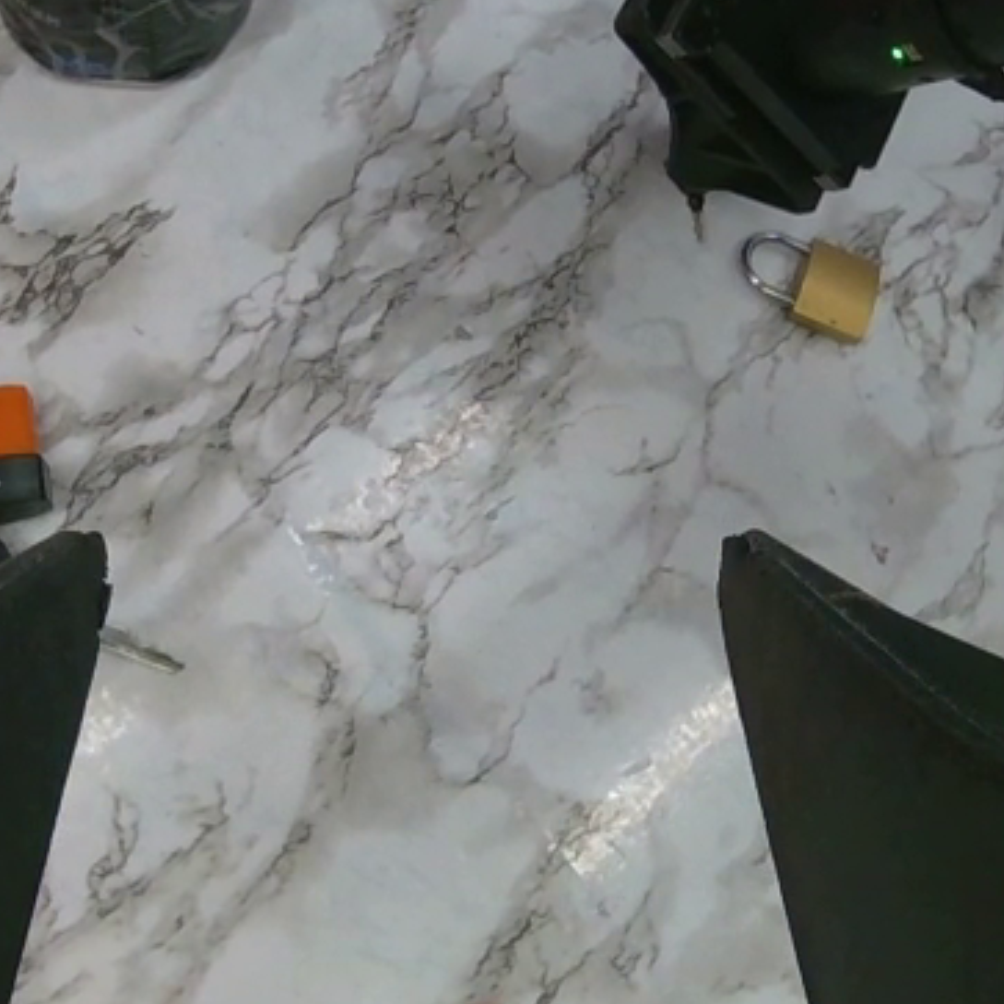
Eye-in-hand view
- If x were measured leftward from the right edge, which of the brass padlock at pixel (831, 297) and the image centre would have the higher x, the object or the centre?
- the centre
- A hand reaching in from which edge of the photo is less likely to knock the brass padlock, left or right?
- left
